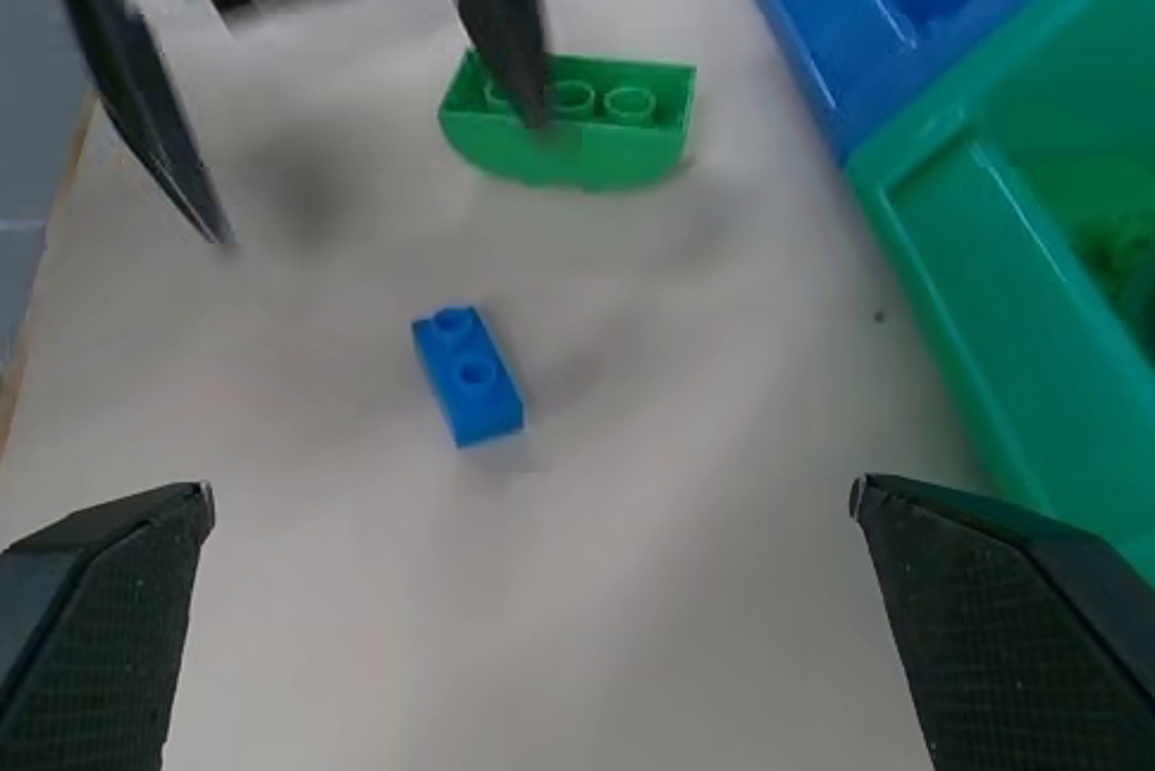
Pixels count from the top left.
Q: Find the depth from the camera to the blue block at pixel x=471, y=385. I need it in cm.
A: approximately 21 cm
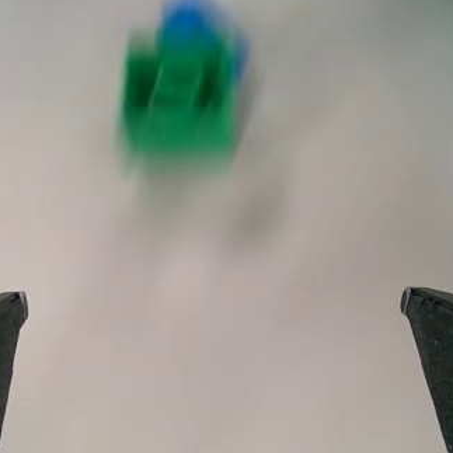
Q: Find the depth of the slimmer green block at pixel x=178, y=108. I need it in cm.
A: approximately 16 cm
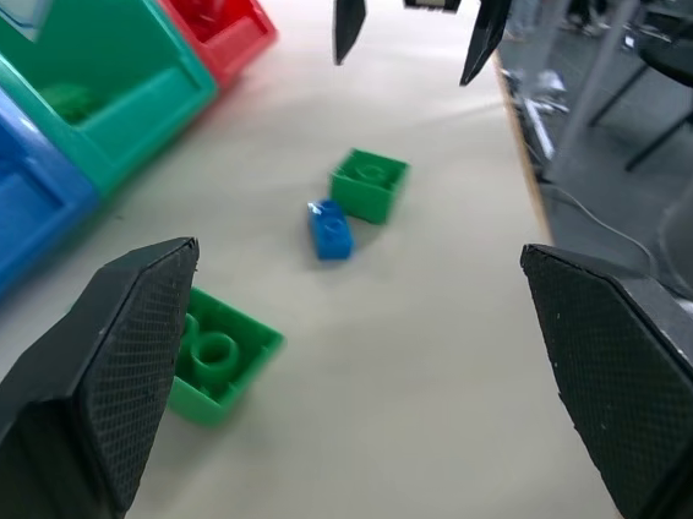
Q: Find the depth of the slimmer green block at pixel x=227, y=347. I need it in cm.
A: approximately 15 cm
